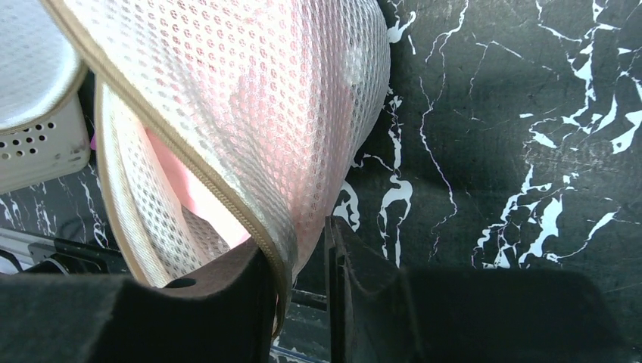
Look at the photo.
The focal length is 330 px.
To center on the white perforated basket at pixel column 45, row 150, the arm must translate left.
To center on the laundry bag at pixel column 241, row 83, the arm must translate left.
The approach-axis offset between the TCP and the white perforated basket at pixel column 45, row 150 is fifteen centimetres.
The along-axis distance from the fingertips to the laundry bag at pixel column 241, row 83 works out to two centimetres.
